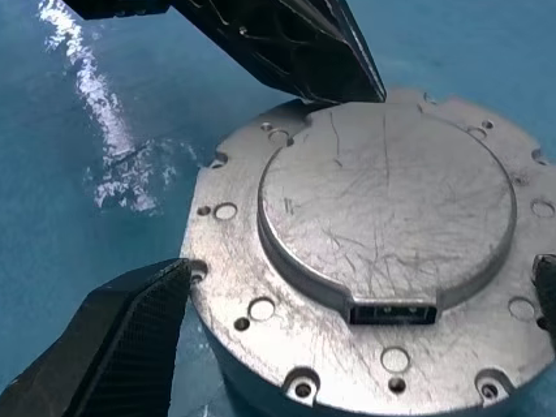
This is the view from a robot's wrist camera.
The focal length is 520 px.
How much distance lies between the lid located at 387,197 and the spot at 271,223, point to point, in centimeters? 2.4 cm.
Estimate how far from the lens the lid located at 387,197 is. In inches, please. 4.1 in.
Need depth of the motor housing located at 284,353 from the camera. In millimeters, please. 90 mm.
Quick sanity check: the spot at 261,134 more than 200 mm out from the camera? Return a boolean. False
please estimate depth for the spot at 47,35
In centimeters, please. 24.9 cm.
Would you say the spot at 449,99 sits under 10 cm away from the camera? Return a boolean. False
